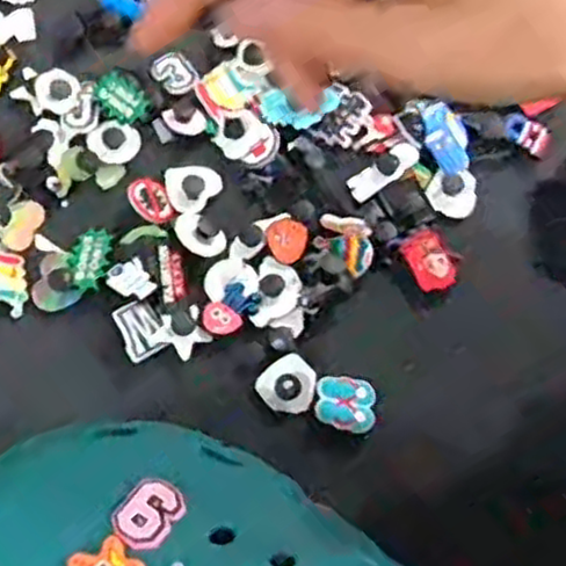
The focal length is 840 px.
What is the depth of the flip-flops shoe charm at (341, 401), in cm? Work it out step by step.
Edge pixels: (313, 405), (375, 405)
Real span ≈ 2.8 cm
Span in the image = 375 - 313 = 62 px
Distance from the camera = focal length × real span / span in the image = 840 × 2.8 / 62 = 37.9 cm
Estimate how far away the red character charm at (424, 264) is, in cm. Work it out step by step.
Edge pixels: (414, 231), (446, 289)
Real span ≈ 3.2 cm
Span in the image = √((446 - 414)² + (289 - 231)²) = 66 px
Distance from the camera = focal length × real span / span in the image = 840 × 3.2 / 66 = 40.7 cm
